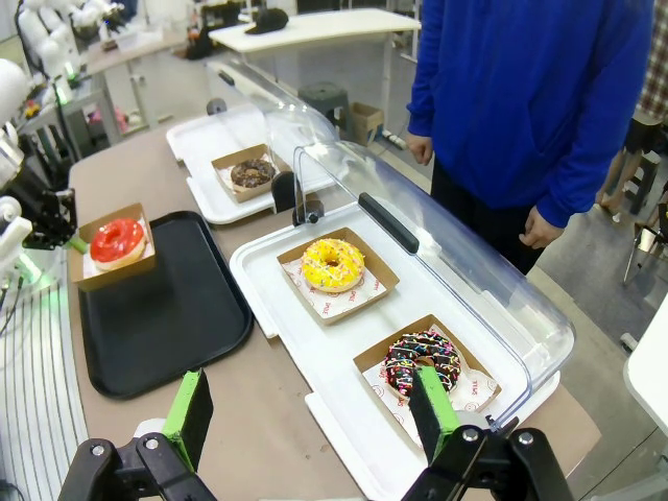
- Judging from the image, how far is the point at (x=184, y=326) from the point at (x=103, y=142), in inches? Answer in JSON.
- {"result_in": 86.8}
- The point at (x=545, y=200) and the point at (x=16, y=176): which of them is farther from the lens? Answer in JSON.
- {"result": "point at (x=545, y=200)"}
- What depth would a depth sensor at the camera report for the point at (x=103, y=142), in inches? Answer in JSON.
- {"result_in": 82.1}
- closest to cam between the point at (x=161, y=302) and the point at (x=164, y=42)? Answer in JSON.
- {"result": "point at (x=161, y=302)"}
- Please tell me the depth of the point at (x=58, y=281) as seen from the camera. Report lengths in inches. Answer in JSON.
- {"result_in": 28.8}
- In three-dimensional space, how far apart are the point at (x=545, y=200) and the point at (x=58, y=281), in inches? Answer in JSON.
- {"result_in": 42.0}
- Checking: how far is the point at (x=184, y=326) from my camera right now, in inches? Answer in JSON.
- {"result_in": 20.4}
